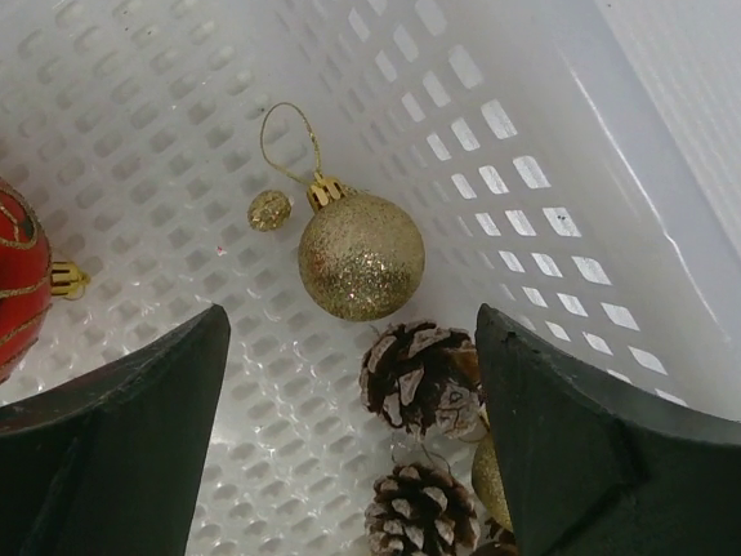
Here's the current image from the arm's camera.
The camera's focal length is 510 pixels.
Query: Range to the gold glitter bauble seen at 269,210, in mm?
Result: 170 mm
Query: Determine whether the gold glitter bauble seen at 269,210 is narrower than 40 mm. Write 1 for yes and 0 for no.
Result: 1
